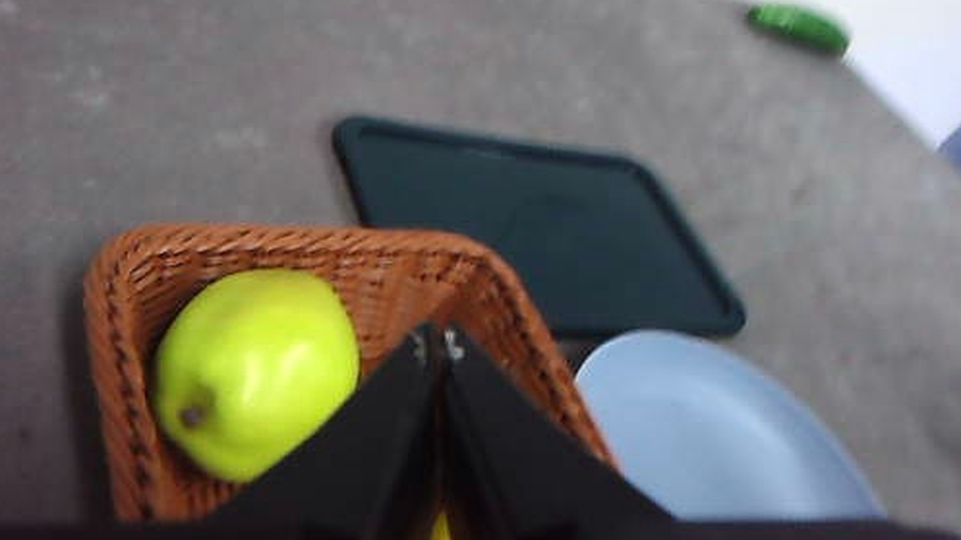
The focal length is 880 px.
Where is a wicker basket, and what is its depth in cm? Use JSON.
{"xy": [395, 279], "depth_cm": 40.7}
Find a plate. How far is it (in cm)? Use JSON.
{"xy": [708, 436], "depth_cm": 49.6}
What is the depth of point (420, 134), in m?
0.573
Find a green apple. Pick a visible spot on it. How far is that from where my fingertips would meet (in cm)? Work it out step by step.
Where the fingertips would meet: pixel (437, 352), depth: about 13.3 cm
Green apple: pixel (258, 359), depth: about 29.7 cm
Forward = object depth - fingertip depth = 29.7 - 13.3 = 16.4 cm
Right of the fingertips: about -6.1 cm
Down from the fingertips: about 3.5 cm
Straight-line distance = sqrt(forward^2 + right^2 + down^2) = sqrt(16.4^2 + (-6.1)^2 + 3.5^2) = 17.8 cm
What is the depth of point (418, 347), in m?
0.120
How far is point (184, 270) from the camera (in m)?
0.347
